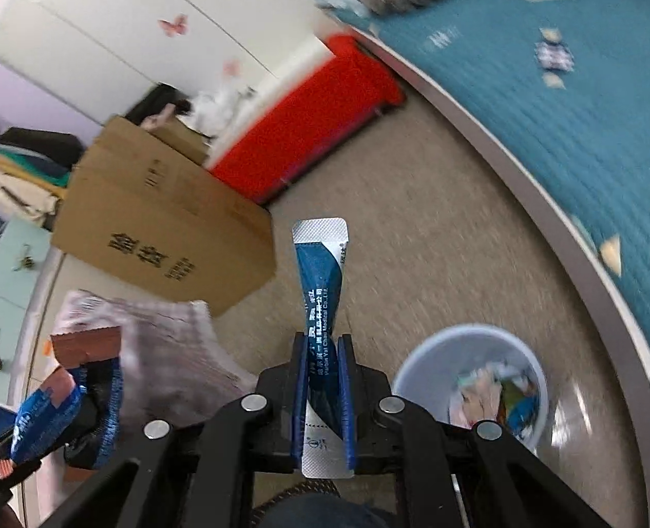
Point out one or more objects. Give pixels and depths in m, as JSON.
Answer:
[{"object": "cardboard box", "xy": [156, 236], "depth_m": 0.958}, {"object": "pale blue bin", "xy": [471, 358], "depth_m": 0.533}, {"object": "blue sachet", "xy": [322, 276], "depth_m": 0.120}]

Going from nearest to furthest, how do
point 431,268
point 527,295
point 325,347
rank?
point 325,347, point 527,295, point 431,268

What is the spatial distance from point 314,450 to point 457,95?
50.9cm

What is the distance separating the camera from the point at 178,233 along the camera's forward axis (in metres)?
0.980

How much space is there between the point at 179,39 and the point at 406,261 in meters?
1.284

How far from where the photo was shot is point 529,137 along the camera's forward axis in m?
0.301

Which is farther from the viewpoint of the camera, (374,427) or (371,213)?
(371,213)

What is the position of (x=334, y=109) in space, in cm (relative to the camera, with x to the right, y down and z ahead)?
(3.6, -57.5, 108.4)

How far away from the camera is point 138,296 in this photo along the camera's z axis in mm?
1132

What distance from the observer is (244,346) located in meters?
1.161

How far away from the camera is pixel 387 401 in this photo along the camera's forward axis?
79mm

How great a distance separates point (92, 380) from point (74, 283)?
45.47 inches

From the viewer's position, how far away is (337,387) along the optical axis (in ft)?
0.364

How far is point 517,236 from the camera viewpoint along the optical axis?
2.185 feet

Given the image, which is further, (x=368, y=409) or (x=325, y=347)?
(x=325, y=347)

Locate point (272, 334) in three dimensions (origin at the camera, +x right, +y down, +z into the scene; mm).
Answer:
(-182, 247, 1081)

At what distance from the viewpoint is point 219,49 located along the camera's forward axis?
1088mm

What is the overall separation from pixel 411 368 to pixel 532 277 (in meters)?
0.386
